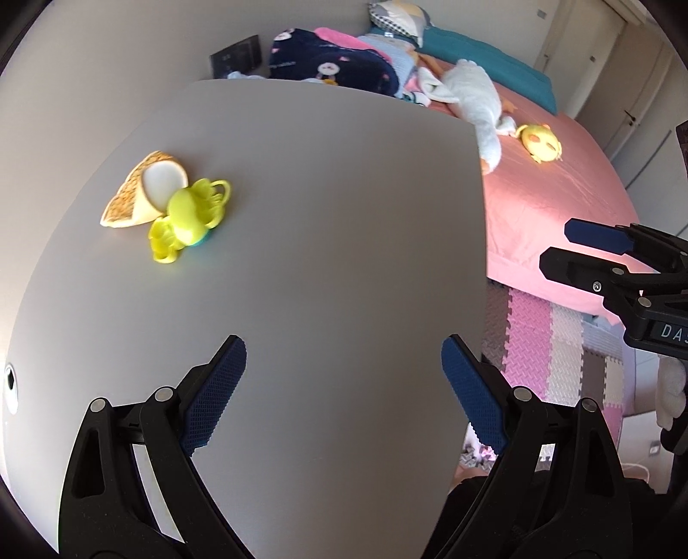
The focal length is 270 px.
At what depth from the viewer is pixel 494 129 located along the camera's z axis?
694 mm

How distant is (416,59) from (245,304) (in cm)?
159.4

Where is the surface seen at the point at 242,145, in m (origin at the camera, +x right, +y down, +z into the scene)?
(-0.112, -0.139, 0.249)

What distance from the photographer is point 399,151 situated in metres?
0.262

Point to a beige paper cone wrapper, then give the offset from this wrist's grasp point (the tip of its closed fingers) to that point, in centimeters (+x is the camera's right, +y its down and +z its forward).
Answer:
[139, 191], offset (-16.9, -10.3, 3.1)

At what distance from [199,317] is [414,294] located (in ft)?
0.511

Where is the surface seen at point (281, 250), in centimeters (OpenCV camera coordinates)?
(-4.7, -1.7, 19.4)

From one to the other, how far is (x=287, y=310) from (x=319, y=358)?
0.039m

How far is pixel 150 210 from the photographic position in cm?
17.3

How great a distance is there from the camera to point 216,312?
168mm

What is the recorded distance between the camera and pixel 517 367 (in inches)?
34.92

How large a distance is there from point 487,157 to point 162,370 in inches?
32.60

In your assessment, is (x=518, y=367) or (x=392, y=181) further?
(x=518, y=367)

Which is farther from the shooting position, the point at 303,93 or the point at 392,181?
the point at 303,93

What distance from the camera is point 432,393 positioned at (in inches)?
6.19

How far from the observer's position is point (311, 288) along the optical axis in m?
0.183

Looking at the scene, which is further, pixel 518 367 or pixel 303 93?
pixel 518 367

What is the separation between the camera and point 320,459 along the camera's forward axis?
133mm
